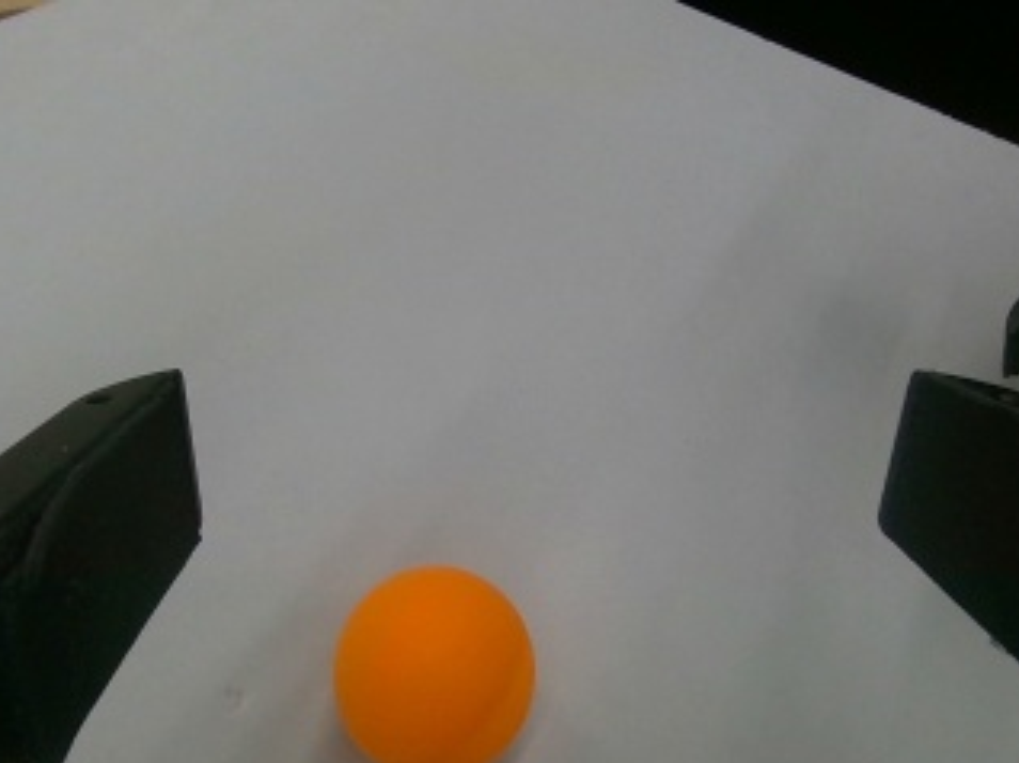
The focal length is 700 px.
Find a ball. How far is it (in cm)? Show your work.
Position in the image: (434, 665)
Edge pixels: (334, 668), (533, 668)
Apparent size = 533 - 334 = 199 px
True size ≈ 3.9 cm
Distance from the camera = focal length × true size / apparent size = 700 × 3.9 / 199 = 13.7 cm
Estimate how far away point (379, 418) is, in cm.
19.7
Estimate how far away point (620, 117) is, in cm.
30.6
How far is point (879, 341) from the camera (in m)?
0.249
